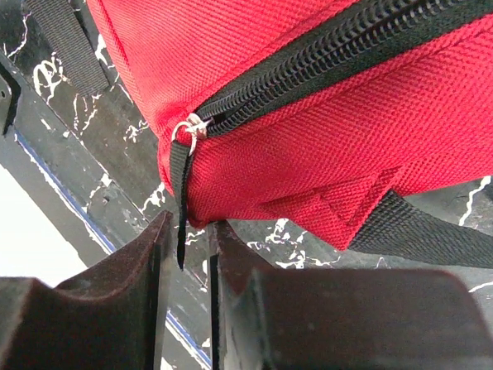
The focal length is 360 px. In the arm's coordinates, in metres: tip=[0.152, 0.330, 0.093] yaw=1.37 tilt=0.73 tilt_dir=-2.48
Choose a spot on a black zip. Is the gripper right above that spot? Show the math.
Black zip: at (427, 3)
Going straight down, the gripper lands at: (267, 160)
Offset right in the image ≈ 0.071 m
Offset up in the image ≈ 0.079 m
Image right, in the arm's axes = (cos(yaw), sin(yaw)) = (cos(1.37), sin(1.37)) = (0.199, 0.980)
Image up, in the arm's axes = (-sin(yaw), cos(yaw)) = (-0.980, 0.199)
Move = offset right * image right + offset up * image up = 0.071 * (0.199, 0.980) + 0.079 * (-0.980, 0.199) = (-0.063, 0.085) m
New position = tip + move = (0.152, 0.330) + (-0.063, 0.085) = (0.089, 0.415) m
Distance to move = sqrt((-0.063)^2 + 0.085^2) = 0.106 m
Lined up (within 0.02 m)? 0.106 >= 0.02, so no
